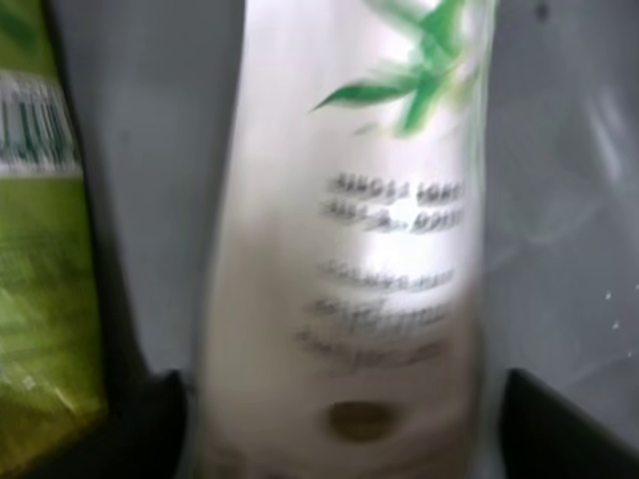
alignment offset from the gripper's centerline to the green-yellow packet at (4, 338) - left 2.4in, up 0.8in
